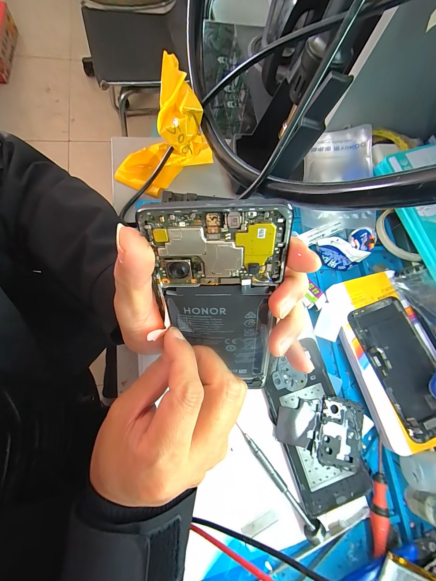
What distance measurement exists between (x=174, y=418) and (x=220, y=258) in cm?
8.9

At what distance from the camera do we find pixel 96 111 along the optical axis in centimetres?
123.0

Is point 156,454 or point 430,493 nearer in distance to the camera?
point 156,454

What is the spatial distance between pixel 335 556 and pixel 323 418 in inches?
4.87

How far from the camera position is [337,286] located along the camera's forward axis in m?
0.297

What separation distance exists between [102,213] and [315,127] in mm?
234

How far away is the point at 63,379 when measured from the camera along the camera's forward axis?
362 millimetres

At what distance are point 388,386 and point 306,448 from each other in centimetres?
11.1

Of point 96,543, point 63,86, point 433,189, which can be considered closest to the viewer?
point 433,189

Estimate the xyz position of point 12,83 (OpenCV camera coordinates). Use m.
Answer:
(-1.000, -1.007, 1.180)

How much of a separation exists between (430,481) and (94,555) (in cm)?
29.5

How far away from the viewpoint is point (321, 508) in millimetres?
238

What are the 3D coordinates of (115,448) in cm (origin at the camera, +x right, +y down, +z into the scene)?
(-6.1, 9.3, 14.4)

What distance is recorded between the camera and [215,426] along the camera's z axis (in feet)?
0.460

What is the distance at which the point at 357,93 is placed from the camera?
0.312 metres

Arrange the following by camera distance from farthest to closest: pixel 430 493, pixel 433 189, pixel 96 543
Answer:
pixel 430 493
pixel 96 543
pixel 433 189

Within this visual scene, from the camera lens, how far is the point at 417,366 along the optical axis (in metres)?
0.269

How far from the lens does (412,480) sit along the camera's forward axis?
0.792 feet

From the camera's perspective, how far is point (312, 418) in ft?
0.848

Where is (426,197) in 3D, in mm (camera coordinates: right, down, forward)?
(94, -42, 109)

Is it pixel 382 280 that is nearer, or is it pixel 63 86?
pixel 382 280

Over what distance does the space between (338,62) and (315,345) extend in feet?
0.899

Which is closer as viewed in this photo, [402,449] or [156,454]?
[156,454]
